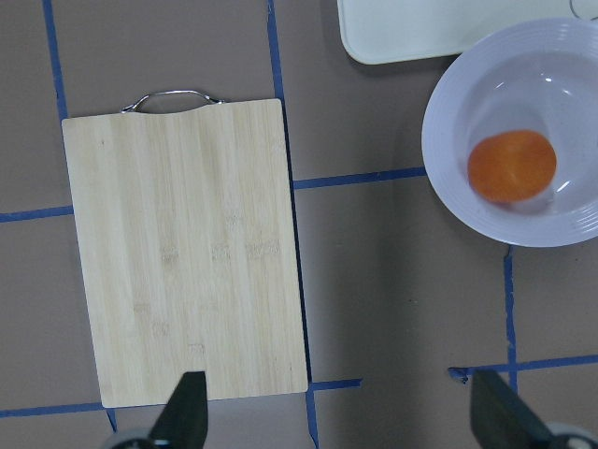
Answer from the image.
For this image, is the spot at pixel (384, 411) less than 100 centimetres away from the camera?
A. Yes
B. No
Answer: A.
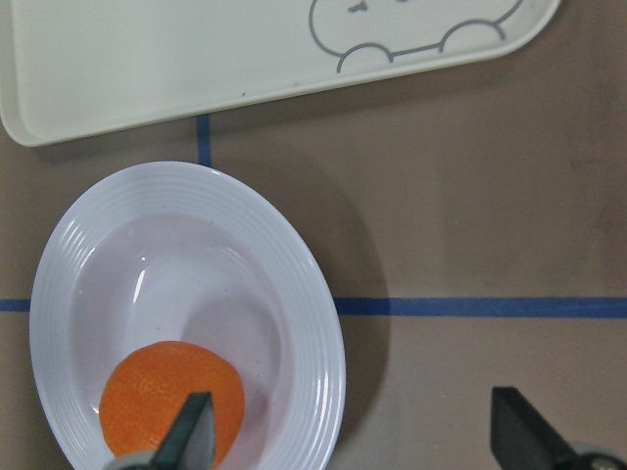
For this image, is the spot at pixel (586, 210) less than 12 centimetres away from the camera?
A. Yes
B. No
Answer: B.
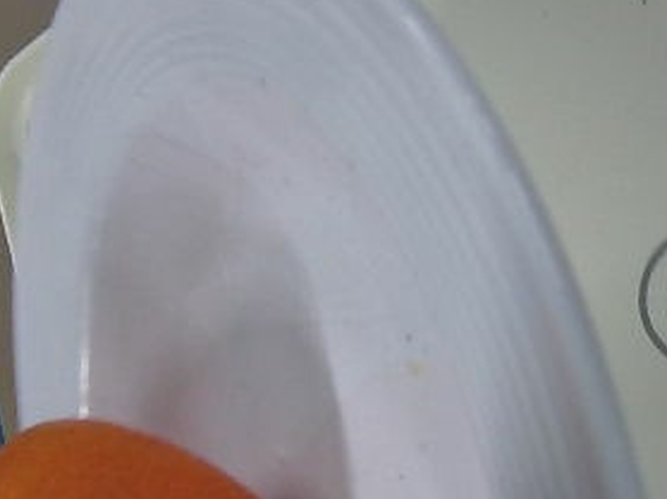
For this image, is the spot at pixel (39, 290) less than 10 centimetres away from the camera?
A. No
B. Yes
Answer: A.
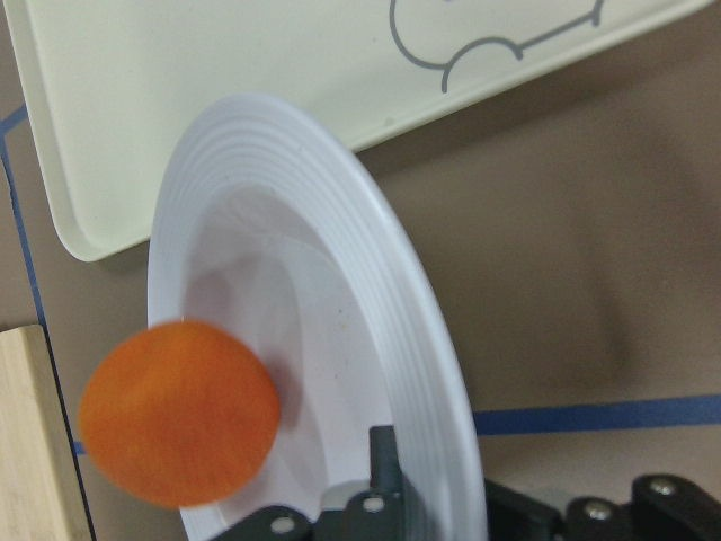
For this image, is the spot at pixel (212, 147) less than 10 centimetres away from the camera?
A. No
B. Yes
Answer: A.
